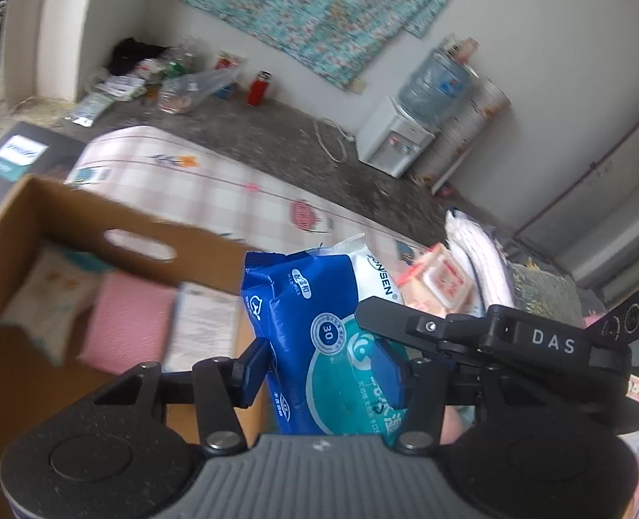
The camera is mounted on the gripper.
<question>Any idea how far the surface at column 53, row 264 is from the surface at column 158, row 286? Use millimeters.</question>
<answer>126 millimeters.</answer>
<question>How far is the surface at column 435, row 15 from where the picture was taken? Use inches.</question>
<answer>49.1 inches.</answer>
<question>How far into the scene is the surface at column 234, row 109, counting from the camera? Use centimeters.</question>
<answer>148.0 centimeters.</answer>
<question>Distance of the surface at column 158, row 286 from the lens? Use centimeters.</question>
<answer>32.4 centimeters.</answer>
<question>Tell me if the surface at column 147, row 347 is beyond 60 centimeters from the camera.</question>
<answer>No.</answer>
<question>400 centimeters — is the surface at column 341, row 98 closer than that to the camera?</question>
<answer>Yes.</answer>
